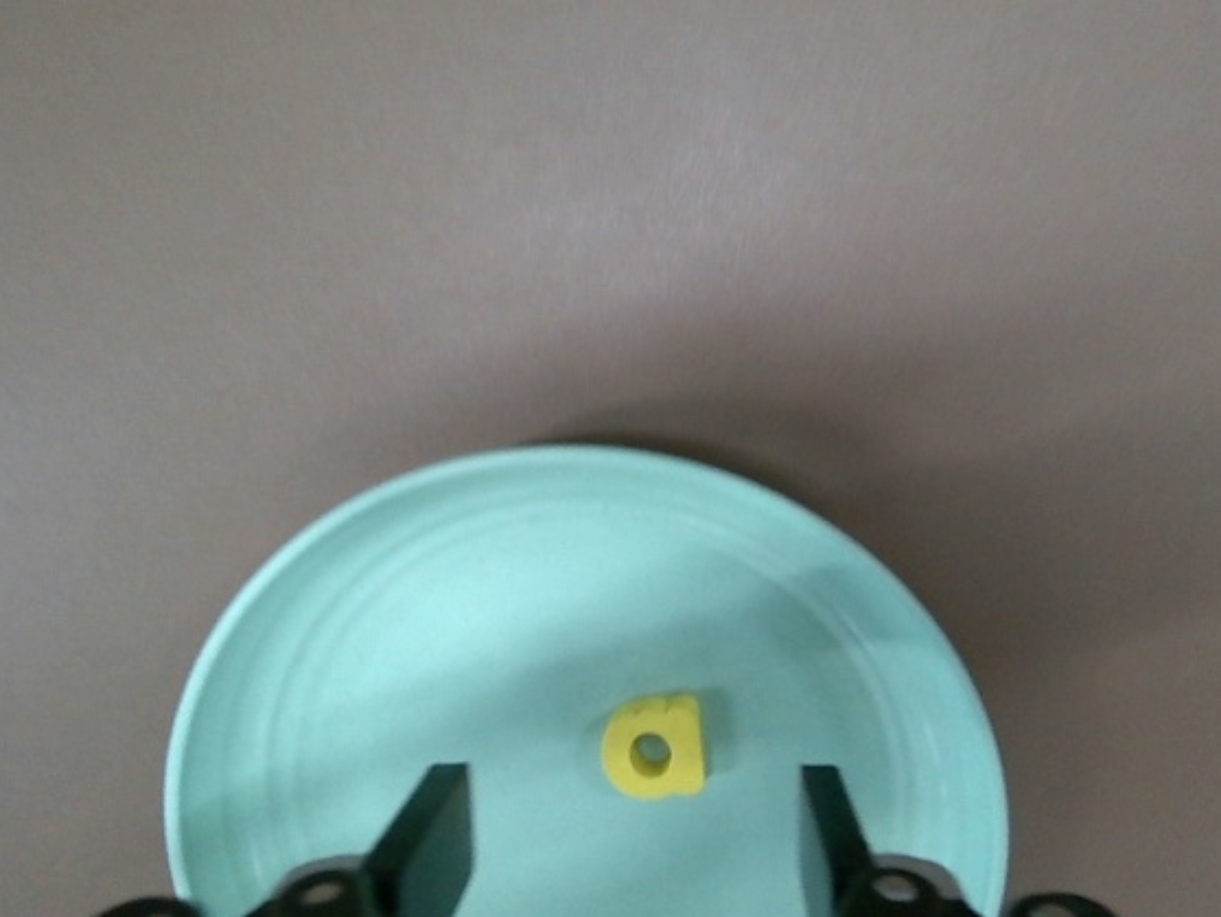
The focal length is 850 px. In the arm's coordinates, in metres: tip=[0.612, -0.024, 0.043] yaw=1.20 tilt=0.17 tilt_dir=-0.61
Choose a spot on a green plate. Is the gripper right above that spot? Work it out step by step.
Green plate: pixel (473, 613)
Going straight down, the gripper lands at: (653, 686)
Error right in the image ~ -0.044 m
Error up in the image ~ 0.019 m
Image right, in the arm's axes = (cos(yaw), sin(yaw)) = (cos(1.20), sin(1.20)) = (0.362, 0.932)
Image up, in the arm's axes = (-sin(yaw), cos(yaw)) = (-0.932, 0.362)
Move = error right * image right + error up * image up = -0.044 * (0.362, 0.932) + 0.019 * (-0.932, 0.362) = (-0.034, -0.034) m
Target = tip + move = (0.612, -0.024) + (-0.034, -0.034) = (0.578, -0.058) m
Length of the move = sqrt((-0.034)**2 + (-0.034)**2) = 0.048 m
Lined up (within 0.02 m)? 0.048 >= 0.02, so no
